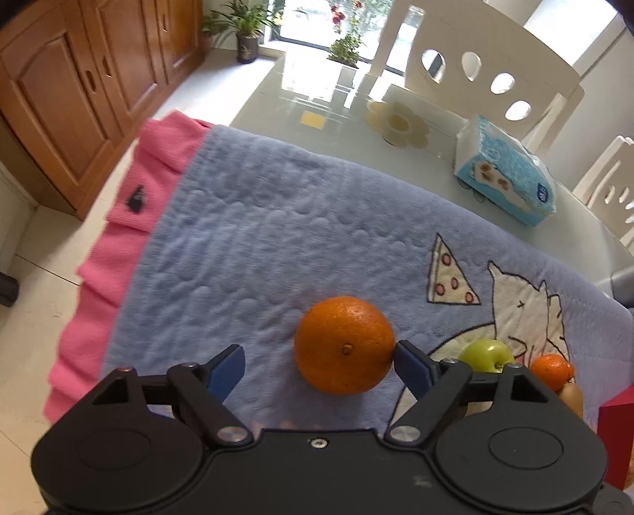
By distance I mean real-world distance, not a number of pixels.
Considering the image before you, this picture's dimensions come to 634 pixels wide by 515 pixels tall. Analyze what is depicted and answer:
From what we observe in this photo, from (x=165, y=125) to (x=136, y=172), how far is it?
4.3 centimetres

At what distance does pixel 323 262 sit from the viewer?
19.7 centimetres

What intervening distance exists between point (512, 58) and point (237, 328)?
0.516 metres

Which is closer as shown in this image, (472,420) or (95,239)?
(472,420)

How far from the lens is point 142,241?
166 millimetres

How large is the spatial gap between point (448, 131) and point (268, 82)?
23.3 cm

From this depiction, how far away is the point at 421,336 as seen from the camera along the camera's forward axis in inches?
7.88

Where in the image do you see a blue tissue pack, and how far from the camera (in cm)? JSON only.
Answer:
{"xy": [505, 172], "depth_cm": 25.6}

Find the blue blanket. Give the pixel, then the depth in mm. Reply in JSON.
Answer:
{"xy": [258, 246], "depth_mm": 190}

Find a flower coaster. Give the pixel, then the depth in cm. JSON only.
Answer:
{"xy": [398, 124], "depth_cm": 30.3}

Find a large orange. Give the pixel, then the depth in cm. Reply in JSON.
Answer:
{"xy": [344, 345], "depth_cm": 13.5}

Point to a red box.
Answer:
(616, 436)

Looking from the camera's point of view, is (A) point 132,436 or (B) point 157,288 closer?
(A) point 132,436

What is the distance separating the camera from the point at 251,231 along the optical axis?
192 mm

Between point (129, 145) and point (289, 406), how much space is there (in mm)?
1326

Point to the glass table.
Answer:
(313,91)

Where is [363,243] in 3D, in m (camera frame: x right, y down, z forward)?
(0.032, -0.024, 0.206)

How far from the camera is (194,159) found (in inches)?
7.50

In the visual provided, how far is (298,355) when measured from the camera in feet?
0.488

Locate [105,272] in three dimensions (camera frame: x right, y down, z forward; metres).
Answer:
(-0.134, -0.003, 0.153)

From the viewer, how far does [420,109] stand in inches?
12.81

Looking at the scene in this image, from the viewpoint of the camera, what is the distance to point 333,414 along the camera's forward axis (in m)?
0.171

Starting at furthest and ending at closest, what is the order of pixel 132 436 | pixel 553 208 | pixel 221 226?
pixel 553 208 > pixel 221 226 > pixel 132 436
